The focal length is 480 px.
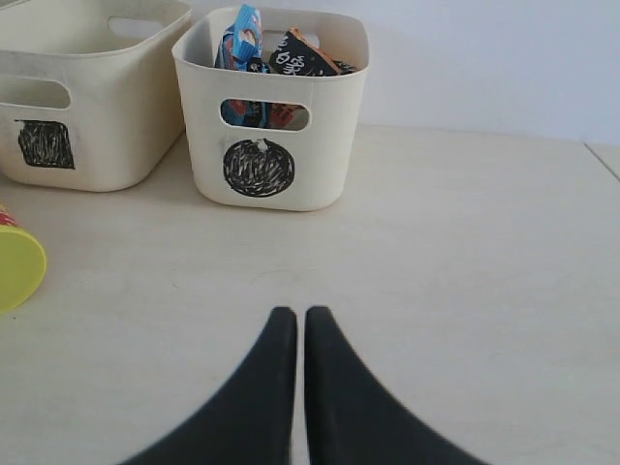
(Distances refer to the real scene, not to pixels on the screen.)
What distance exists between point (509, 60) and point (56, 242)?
0.548 m

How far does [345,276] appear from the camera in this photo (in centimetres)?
40.5

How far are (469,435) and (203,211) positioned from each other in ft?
0.989

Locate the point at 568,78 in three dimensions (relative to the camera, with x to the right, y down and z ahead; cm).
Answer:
(32.8, -16.9, 60.9)

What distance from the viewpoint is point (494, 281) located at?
1.349 feet

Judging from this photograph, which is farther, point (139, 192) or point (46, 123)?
point (139, 192)

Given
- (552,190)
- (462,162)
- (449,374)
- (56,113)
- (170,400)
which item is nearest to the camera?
(170,400)

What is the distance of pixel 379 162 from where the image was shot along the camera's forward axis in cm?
57.8

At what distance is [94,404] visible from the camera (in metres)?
0.297

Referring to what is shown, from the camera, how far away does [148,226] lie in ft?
1.468

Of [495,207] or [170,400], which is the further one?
[495,207]

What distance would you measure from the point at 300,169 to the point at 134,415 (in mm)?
243

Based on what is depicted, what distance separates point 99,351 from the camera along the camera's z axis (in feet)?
1.079

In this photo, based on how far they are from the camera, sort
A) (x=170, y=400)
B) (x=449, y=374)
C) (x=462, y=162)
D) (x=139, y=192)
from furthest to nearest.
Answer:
(x=462, y=162) → (x=139, y=192) → (x=449, y=374) → (x=170, y=400)

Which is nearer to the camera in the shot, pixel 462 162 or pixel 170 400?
pixel 170 400

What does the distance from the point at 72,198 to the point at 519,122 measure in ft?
1.827

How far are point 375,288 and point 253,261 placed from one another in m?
0.107

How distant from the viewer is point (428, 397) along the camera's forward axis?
0.314 meters

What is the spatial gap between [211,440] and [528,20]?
63.4 centimetres

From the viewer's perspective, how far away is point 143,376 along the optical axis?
315 millimetres

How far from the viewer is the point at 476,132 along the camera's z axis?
0.663 metres

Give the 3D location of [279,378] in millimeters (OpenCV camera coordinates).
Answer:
(-5, 29, 82)

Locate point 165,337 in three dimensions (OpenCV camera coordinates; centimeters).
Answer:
(-10.2, 8.9, 34.1)
